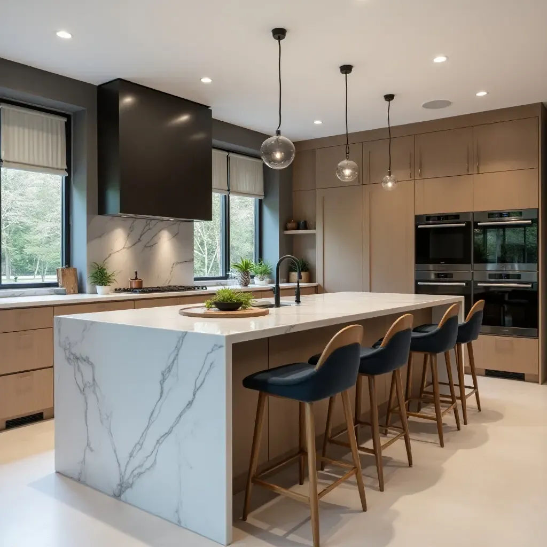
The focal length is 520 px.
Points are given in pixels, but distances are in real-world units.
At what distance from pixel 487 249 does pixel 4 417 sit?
4.49 metres

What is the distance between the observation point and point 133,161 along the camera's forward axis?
443 centimetres

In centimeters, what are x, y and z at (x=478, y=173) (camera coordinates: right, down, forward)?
(208, -101, 525)

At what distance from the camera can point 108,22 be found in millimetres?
3311

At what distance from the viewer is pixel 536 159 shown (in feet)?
16.1

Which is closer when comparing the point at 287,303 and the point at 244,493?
the point at 244,493

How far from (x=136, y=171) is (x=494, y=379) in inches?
156

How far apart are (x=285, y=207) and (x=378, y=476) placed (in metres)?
4.48

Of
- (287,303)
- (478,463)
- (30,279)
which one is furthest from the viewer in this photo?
(30,279)

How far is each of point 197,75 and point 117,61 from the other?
636 millimetres

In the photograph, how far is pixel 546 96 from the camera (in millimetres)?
4766

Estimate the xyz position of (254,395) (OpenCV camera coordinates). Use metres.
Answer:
(-0.10, 0.64, 2.71)

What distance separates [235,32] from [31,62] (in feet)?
5.50

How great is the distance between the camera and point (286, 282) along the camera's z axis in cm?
680

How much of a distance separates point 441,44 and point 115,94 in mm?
2614

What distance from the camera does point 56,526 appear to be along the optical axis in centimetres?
225

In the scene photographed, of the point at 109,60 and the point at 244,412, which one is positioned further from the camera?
the point at 109,60

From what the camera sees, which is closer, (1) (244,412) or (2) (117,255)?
(1) (244,412)

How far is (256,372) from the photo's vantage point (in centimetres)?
268

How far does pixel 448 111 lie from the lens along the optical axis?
207 inches

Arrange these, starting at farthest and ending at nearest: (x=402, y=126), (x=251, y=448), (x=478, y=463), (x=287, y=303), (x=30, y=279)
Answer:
1. (x=402, y=126)
2. (x=30, y=279)
3. (x=287, y=303)
4. (x=478, y=463)
5. (x=251, y=448)

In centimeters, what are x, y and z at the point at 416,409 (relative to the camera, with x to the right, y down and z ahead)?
(114, 108, 412)

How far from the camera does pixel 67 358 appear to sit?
109 inches
